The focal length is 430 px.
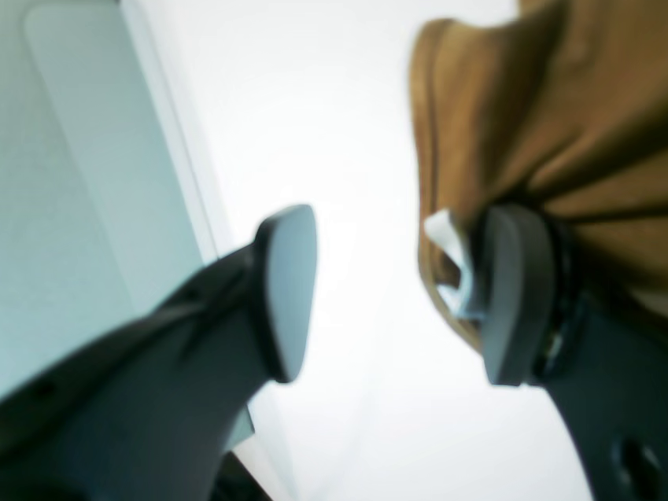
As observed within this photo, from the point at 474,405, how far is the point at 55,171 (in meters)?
0.522

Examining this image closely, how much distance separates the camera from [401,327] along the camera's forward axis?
0.295 metres

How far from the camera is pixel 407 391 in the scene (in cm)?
31.5

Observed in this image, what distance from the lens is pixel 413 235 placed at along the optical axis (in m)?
0.248

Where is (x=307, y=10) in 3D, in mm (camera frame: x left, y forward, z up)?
(15, 264, 144)

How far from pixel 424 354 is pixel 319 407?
25.0 centimetres

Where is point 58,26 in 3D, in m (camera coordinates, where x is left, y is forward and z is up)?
(0.289, 0.508, 0.239)

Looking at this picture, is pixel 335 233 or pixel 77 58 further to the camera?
pixel 77 58

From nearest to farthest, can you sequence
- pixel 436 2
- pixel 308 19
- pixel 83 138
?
pixel 436 2
pixel 308 19
pixel 83 138

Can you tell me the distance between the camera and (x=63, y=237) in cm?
55.8

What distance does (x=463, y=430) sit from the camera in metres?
0.274

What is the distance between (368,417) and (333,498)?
0.878 feet

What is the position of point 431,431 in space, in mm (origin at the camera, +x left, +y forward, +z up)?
(-73, 307, -134)

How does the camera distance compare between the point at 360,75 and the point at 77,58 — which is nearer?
the point at 360,75

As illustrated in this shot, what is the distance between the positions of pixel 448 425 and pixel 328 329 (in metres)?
0.149

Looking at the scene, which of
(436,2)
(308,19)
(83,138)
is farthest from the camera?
(83,138)

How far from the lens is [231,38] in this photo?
0.361 metres

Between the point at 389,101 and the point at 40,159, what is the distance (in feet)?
1.516

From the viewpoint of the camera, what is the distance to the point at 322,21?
0.254 m

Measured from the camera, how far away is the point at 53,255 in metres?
0.558

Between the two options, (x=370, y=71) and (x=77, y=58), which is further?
(x=77, y=58)

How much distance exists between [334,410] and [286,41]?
0.353 meters

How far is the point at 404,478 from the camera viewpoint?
1.218 ft
